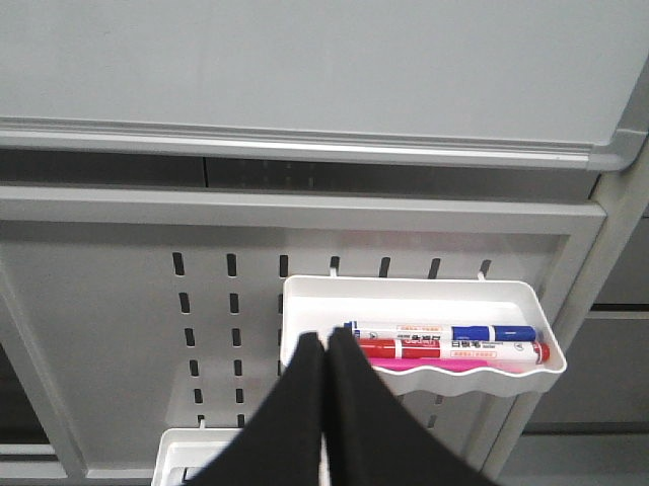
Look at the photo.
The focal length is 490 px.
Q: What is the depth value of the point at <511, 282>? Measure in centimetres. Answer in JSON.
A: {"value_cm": 39.9}
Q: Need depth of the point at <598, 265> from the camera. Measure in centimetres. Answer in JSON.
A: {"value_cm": 37.5}
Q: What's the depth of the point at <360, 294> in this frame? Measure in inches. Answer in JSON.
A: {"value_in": 15.4}
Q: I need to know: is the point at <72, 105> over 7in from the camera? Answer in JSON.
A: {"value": true}
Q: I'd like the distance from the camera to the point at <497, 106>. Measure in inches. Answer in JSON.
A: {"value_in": 12.1}
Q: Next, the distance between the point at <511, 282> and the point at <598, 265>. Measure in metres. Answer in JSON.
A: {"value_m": 0.063}
